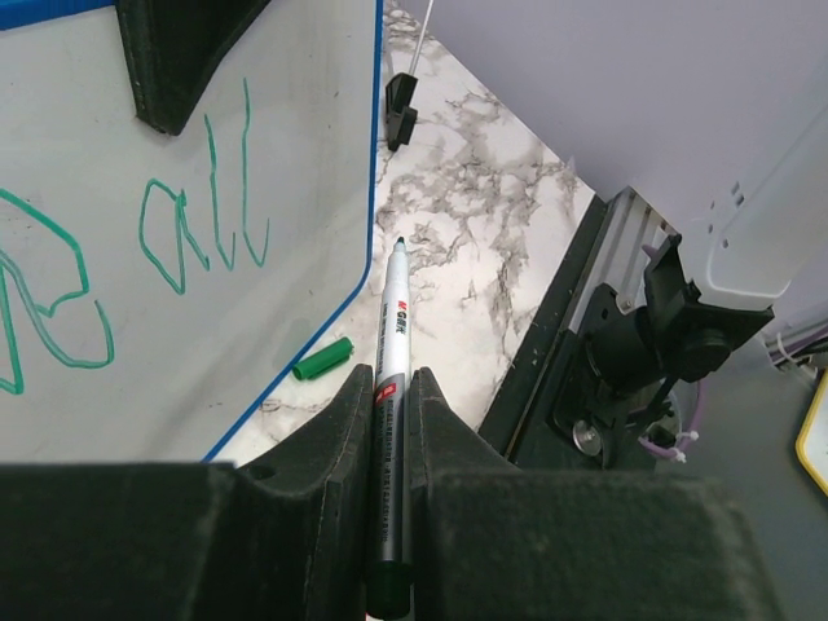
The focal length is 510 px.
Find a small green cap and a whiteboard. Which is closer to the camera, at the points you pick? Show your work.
Small green cap: pixel (338, 352), depth ≈ 32.4 cm
Whiteboard: pixel (174, 268), depth ≈ 19.0 cm
Comparison: 19.0 < 32.4
Answer: whiteboard
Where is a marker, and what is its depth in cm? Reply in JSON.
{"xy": [386, 568], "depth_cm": 9.1}
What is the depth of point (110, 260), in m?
0.162
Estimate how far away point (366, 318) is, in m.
0.360
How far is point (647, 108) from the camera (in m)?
0.595
